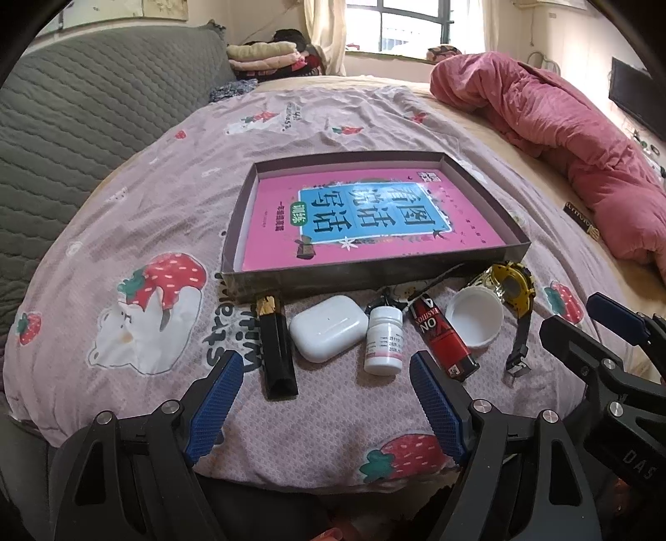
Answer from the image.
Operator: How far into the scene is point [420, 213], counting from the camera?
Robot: 28.4 centimetres.
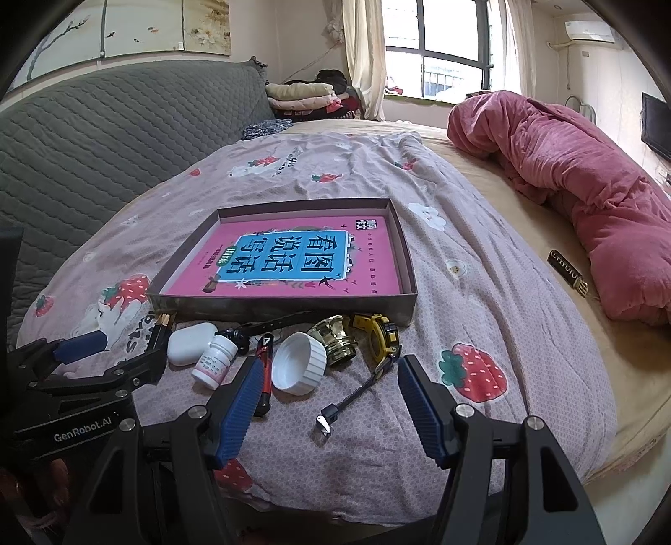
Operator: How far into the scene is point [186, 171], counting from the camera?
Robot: 72.5 centimetres.
